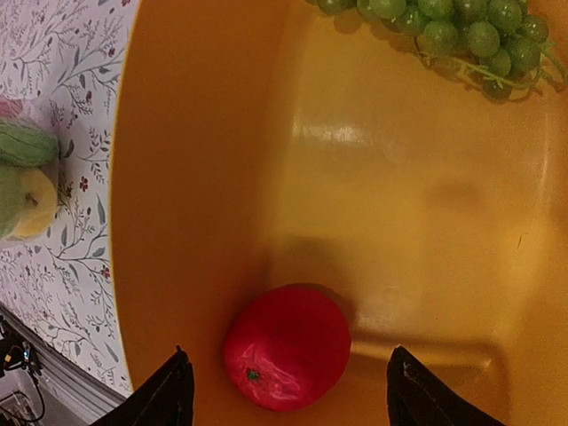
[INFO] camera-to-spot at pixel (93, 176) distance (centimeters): 26
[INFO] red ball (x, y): (287, 346)
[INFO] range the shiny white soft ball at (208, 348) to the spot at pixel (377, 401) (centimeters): shiny white soft ball not visible
